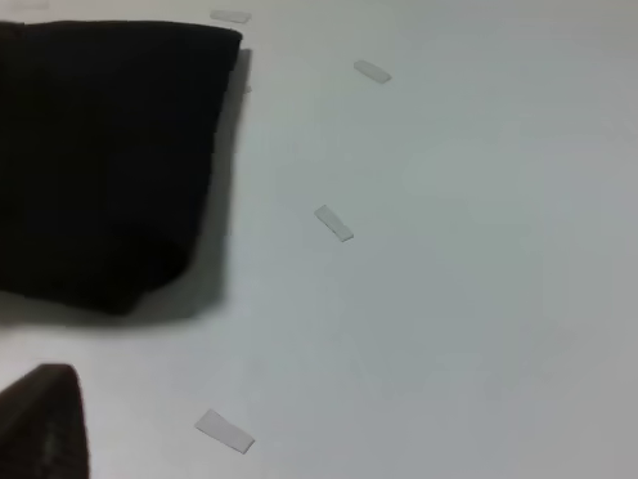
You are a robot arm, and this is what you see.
Q: Say which is nearer to the lens: point <504, 466> or point <519, 177>.
A: The closer one is point <504, 466>.
Q: distance camera point <122, 147>
Measure in centimetres.
A: 46.0 cm or so.
Q: Which is at less depth: point <251, 376> or point <233, 134>?
A: Looks like point <251, 376>.
